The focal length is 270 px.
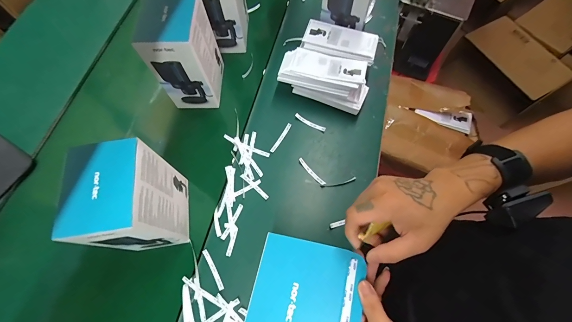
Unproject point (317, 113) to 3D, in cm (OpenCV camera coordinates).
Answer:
(8.4, -12.6, 71.5)

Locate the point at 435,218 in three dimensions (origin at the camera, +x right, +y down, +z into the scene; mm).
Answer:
(156, 60, 279)

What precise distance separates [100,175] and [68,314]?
1.615ft

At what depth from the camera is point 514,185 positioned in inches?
11.65

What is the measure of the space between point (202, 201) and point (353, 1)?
0.622 meters

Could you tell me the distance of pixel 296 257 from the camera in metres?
0.344

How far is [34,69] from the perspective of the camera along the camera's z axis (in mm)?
878

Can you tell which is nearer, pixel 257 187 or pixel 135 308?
pixel 257 187

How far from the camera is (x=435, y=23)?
0.880 m

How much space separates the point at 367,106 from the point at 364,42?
0.530 feet

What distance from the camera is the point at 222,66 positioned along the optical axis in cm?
75.5

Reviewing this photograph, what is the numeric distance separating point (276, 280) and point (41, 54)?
1099 mm

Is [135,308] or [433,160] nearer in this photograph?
[135,308]

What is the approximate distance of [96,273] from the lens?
0.710m

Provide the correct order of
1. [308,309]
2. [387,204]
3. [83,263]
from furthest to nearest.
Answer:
[83,263] > [308,309] > [387,204]

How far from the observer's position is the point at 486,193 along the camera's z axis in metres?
0.291

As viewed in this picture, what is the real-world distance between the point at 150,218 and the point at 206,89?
0.348 meters

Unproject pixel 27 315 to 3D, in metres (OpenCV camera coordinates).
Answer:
(-0.601, 0.359, 0.620)

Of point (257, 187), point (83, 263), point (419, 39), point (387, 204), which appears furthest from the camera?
point (419, 39)

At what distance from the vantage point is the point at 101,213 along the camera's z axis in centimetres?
39.2

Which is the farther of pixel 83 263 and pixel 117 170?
pixel 83 263

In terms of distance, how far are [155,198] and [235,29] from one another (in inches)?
19.72

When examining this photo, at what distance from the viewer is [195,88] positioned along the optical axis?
0.655 metres
